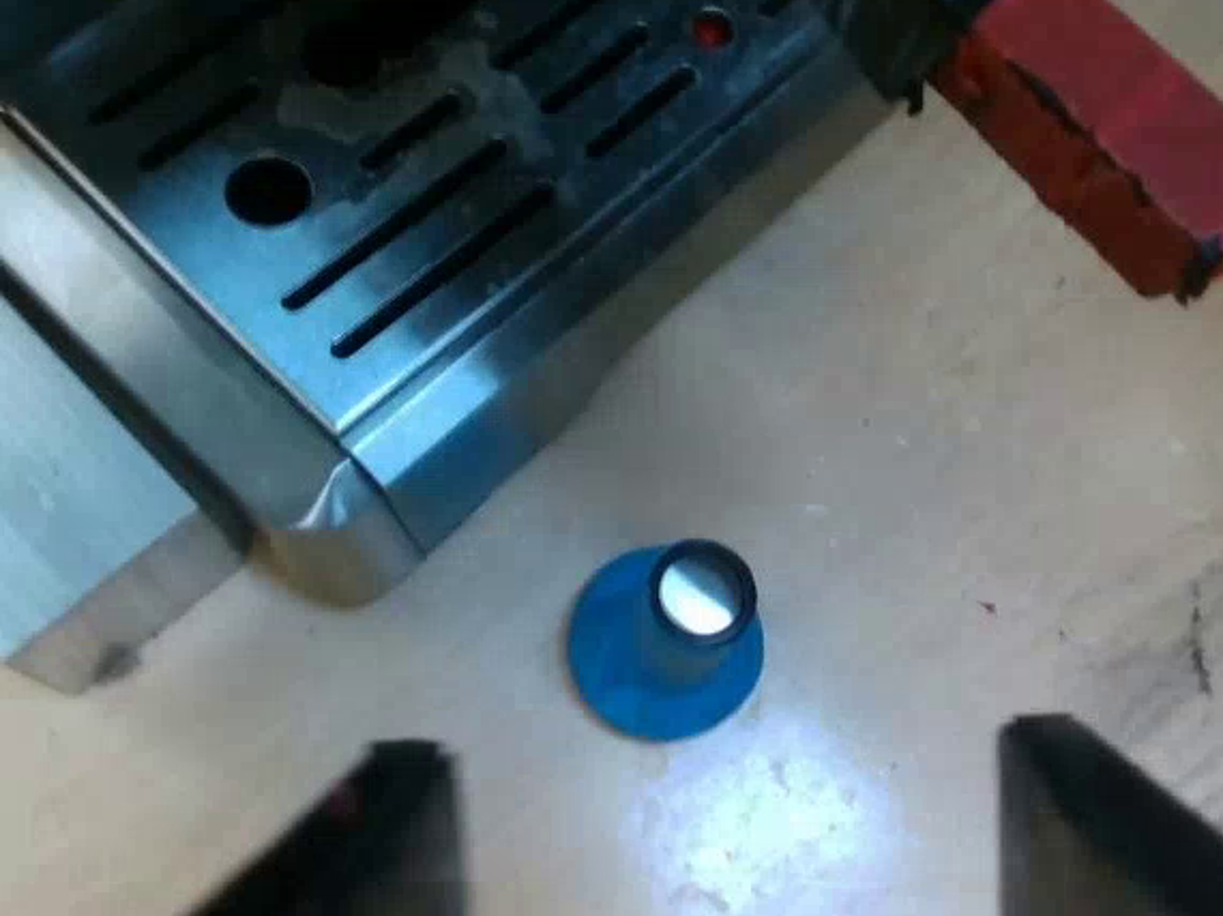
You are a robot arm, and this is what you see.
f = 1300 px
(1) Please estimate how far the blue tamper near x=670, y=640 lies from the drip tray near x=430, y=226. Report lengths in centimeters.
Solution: 11
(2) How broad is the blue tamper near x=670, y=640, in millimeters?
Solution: 50
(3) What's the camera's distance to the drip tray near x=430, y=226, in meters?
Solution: 0.30
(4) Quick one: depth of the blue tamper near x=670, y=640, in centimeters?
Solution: 28
